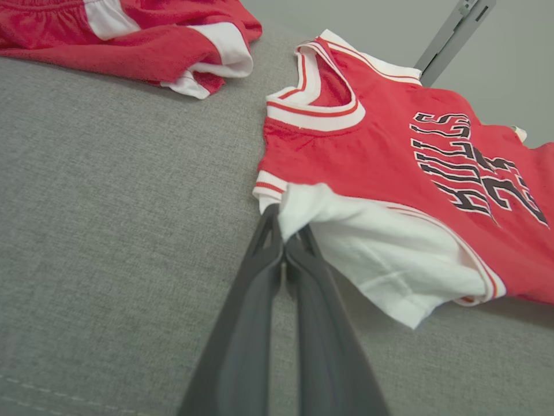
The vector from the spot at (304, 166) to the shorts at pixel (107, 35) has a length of 16.1 centimetres.
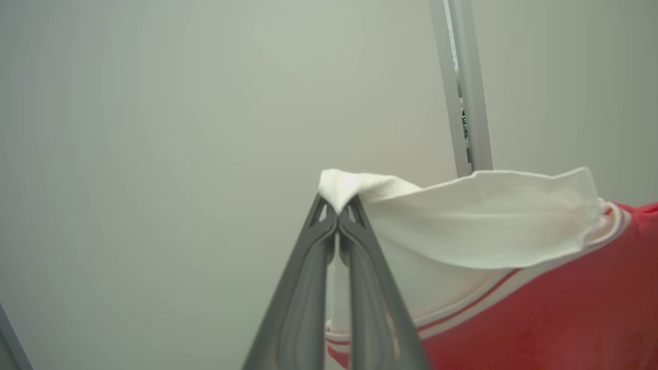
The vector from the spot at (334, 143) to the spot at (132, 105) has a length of 38.4 centimetres.
